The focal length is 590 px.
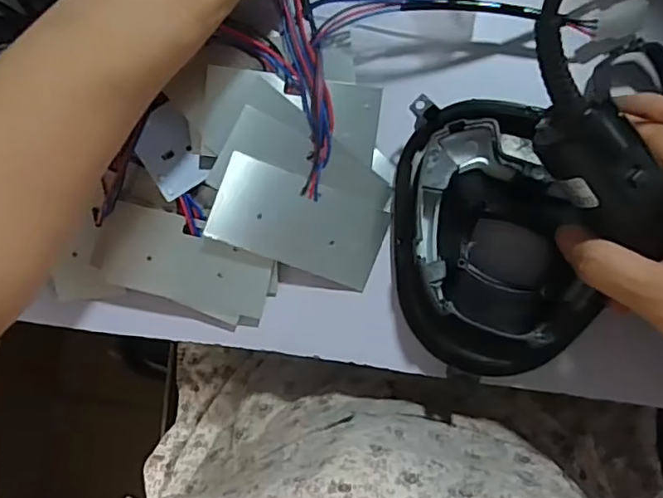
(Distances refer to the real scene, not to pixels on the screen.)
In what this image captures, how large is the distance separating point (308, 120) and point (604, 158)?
0.157m

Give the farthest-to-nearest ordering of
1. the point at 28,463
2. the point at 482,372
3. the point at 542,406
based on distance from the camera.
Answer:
1. the point at 28,463
2. the point at 542,406
3. the point at 482,372

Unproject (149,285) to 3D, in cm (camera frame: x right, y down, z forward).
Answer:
(-11.1, 2.2, 35.9)

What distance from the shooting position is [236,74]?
0.328 metres

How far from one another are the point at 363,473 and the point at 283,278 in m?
0.130

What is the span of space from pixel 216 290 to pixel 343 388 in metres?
0.113

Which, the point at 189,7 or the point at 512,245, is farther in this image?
the point at 512,245

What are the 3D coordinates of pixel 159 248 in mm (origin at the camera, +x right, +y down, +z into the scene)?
(-102, 0, 351)

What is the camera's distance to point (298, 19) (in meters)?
0.323

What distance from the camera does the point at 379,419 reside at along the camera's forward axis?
32.9 cm

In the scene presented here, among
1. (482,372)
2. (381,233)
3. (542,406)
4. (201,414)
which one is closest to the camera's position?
(482,372)

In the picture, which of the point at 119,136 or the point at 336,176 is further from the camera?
the point at 336,176

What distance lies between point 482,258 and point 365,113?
109mm

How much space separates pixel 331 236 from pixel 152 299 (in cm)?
11.9

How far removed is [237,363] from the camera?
0.497m

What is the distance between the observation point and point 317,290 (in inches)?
14.14

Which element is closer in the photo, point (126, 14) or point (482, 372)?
point (126, 14)

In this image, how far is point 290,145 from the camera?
0.333 meters

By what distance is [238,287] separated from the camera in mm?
352

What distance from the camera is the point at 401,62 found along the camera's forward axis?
1.138 feet

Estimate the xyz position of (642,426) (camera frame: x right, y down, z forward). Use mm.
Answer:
(251, 143, 479)

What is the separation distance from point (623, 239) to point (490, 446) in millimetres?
147

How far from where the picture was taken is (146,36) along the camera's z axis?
0.255 metres
